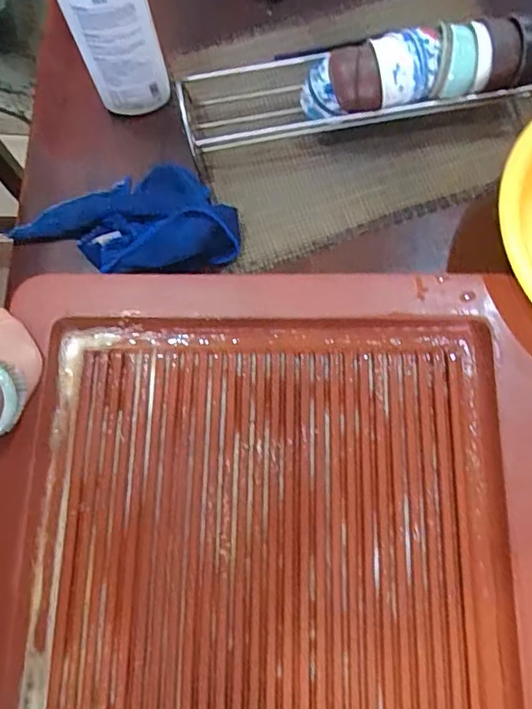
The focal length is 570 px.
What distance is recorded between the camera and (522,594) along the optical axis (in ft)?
1.43

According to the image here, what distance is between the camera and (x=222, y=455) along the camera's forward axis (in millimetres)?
483

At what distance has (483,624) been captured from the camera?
0.43 m

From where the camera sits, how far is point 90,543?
1.556 ft

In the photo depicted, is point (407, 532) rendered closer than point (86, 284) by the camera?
Yes

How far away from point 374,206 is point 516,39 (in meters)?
0.20

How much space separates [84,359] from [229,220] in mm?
191

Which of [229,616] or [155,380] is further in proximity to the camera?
[155,380]

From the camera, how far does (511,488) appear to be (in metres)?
0.46

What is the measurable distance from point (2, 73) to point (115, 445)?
110.0 cm

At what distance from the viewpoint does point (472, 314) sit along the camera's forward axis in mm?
503

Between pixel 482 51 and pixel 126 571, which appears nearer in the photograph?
pixel 126 571

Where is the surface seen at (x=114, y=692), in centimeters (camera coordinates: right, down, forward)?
(-11.5, 25.6, 43.7)

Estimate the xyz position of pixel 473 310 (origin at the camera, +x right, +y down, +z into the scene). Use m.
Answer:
(0.186, -0.040, 0.503)

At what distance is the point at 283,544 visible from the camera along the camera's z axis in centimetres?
46.4

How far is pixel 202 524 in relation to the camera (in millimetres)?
469

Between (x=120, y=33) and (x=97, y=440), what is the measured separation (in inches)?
14.38

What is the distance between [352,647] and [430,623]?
0.207 ft

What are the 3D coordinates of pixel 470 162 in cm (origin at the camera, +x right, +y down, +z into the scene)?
(21.4, -20.1, 58.3)

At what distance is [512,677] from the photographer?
1.382 feet

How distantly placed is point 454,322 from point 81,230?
1.198 ft
